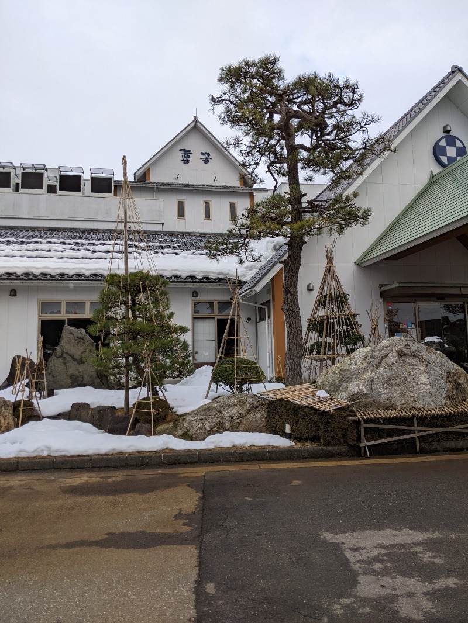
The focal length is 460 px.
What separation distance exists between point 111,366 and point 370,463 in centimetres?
453

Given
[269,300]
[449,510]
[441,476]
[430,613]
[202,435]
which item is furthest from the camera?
[269,300]

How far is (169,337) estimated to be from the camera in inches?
316

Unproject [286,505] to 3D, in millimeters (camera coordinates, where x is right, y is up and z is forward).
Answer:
(518, -1923, 4562)

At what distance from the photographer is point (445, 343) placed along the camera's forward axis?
12.1 meters

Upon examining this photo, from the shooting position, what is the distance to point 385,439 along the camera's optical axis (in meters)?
6.64

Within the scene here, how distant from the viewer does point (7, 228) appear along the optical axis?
55.9 feet

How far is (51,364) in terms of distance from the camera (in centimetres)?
1034

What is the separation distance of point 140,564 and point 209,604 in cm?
76

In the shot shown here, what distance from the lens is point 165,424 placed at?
7637 millimetres

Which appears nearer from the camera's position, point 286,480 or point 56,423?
point 286,480

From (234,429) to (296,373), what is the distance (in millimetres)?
2739

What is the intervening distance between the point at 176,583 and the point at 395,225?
11.1m

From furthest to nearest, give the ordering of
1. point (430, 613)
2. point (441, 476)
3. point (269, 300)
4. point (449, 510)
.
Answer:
1. point (269, 300)
2. point (441, 476)
3. point (449, 510)
4. point (430, 613)

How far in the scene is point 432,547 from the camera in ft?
11.6

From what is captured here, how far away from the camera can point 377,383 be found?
6.98 m

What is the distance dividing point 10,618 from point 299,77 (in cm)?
956

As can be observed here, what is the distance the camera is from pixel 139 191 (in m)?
21.0

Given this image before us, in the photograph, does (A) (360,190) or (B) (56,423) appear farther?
(A) (360,190)

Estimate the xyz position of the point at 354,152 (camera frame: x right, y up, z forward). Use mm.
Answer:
(2489, 3301, 9555)

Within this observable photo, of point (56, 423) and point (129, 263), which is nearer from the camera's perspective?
point (56, 423)

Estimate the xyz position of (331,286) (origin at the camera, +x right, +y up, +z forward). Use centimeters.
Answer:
(221, 56, 1047)

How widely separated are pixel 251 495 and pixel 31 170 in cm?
1966
